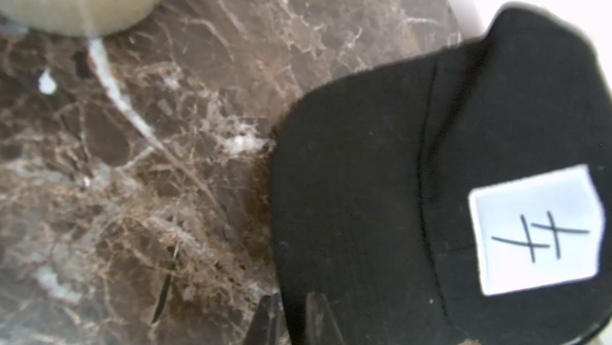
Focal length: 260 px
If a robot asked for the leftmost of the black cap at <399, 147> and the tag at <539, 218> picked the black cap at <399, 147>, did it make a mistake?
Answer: no
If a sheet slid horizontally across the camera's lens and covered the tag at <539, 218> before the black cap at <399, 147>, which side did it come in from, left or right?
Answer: right
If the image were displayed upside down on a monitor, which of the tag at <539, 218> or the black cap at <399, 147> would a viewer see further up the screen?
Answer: the tag
